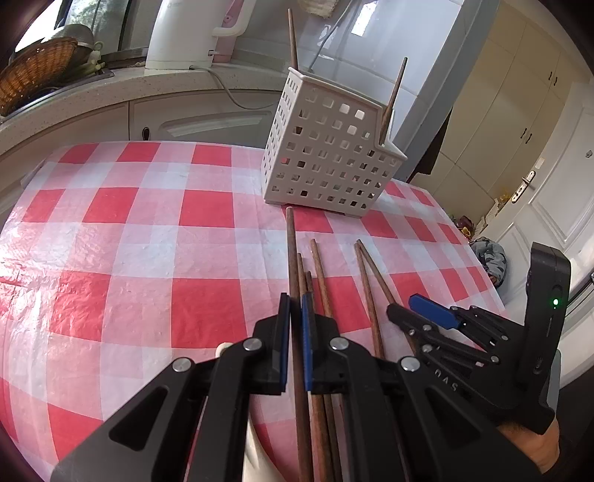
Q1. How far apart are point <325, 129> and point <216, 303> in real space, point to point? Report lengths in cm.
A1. 17.9 centimeters

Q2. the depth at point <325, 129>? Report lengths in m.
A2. 0.196 meters

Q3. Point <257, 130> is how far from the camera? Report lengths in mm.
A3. 568 millimeters

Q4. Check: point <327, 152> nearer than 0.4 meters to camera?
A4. yes

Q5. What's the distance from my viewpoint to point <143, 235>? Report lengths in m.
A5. 0.174 meters

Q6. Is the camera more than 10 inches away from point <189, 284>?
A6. no

